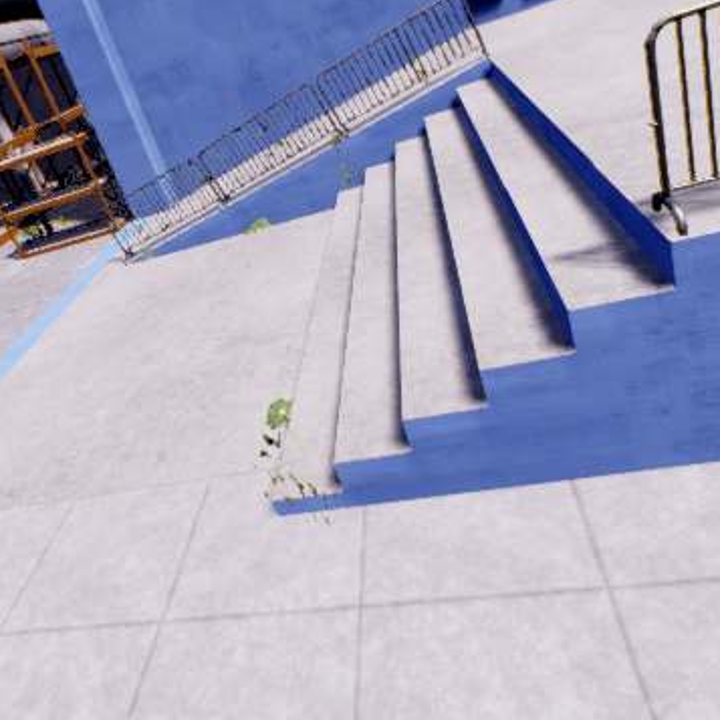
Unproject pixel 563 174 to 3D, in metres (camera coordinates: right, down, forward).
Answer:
(1.53, -1.47, 5.18)

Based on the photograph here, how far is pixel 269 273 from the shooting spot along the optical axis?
28.0ft

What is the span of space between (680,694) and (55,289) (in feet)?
34.9

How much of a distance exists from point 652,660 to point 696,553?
0.65m

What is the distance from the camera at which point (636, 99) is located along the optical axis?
17.6 ft

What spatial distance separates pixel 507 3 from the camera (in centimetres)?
1145

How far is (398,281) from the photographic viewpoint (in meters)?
5.60

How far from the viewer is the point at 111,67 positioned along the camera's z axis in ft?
38.1

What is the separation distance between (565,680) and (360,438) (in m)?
1.70

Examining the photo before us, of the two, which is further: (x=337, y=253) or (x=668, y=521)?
(x=337, y=253)

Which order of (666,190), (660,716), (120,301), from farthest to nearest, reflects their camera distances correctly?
(120,301) → (666,190) → (660,716)

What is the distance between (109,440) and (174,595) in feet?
7.83

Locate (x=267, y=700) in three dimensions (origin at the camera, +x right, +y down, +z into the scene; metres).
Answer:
(-0.50, 1.69, 3.46)

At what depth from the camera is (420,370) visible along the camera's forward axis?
441 cm

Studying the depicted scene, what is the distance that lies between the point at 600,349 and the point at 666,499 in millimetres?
910

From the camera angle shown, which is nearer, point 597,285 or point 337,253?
point 597,285

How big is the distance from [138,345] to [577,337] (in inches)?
221

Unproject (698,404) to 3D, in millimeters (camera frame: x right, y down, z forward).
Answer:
(1764, 196, 3866)

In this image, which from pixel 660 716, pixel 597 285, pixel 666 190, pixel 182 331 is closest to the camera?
pixel 660 716

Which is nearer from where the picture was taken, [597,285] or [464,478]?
[597,285]

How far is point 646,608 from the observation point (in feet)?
11.3

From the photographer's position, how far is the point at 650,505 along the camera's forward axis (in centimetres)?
393

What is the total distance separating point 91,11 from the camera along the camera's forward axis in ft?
36.3
